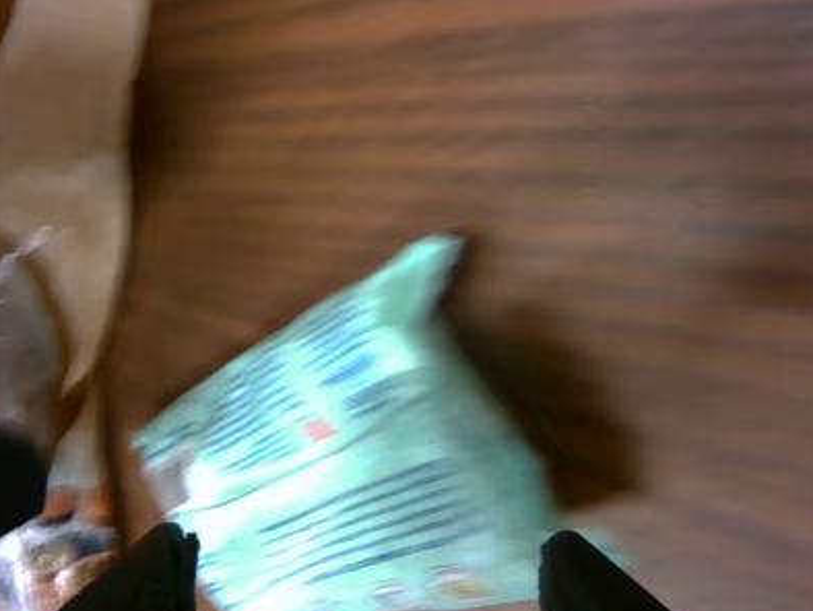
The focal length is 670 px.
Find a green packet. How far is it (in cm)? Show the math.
Pixel: (343, 467)
Endpoints: (291, 326), (393, 609)
Span in pixels = sqrt((393 - 291)^2 + (609 - 326)^2) = 301 px
Real span ≈ 6.8 cm
Depth = focal length * real span / span in pixels = 670 * 6.8 / 301 = 15.1 cm
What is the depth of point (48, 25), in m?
0.19
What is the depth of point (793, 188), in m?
0.12
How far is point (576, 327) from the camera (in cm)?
14.4
